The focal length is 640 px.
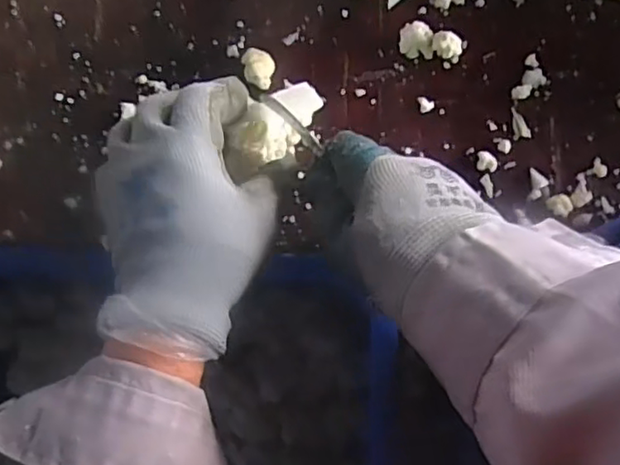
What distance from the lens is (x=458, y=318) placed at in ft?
0.869

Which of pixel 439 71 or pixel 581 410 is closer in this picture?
pixel 581 410

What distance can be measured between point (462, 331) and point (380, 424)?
13.3cm

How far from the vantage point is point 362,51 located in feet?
1.320

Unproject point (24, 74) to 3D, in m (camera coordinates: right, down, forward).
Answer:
(-0.191, -0.106, 0.424)

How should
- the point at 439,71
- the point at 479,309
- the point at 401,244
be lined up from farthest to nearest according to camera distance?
the point at 439,71
the point at 401,244
the point at 479,309

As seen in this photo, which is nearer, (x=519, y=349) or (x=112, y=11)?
(x=519, y=349)

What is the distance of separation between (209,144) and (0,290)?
1.458 ft

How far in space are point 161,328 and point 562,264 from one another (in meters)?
0.175

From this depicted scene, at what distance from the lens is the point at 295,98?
0.381 m

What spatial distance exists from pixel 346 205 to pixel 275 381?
13.34 inches

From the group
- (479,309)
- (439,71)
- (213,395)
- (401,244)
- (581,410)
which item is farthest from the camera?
(213,395)

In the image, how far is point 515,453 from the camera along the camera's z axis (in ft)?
0.823

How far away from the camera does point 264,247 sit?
32.9 cm

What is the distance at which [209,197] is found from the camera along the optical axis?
312 mm

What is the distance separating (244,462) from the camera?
60.1cm

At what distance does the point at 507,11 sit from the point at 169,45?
0.702 ft

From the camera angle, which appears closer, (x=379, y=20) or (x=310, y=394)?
(x=379, y=20)

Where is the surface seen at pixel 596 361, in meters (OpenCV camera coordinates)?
(0.103, 0.046, 0.233)

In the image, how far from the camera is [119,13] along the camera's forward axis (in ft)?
1.382

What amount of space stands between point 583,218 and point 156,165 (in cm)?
24.2

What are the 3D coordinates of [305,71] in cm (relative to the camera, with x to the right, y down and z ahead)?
(-0.3, -10.1, 40.4)

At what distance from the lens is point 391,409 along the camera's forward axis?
0.366 m
